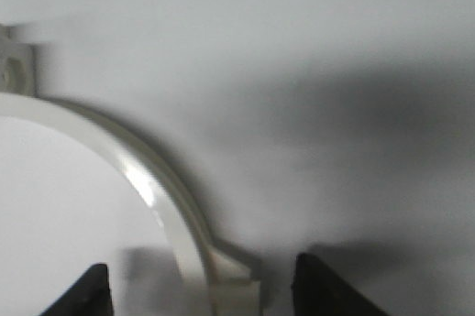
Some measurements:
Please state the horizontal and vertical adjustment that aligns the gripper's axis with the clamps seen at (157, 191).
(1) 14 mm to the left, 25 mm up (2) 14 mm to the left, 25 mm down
(1)
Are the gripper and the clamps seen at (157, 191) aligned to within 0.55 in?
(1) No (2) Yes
(1)
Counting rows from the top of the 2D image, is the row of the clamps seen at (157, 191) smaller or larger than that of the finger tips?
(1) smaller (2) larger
(1)
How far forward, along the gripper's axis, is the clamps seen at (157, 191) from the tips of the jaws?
8 mm
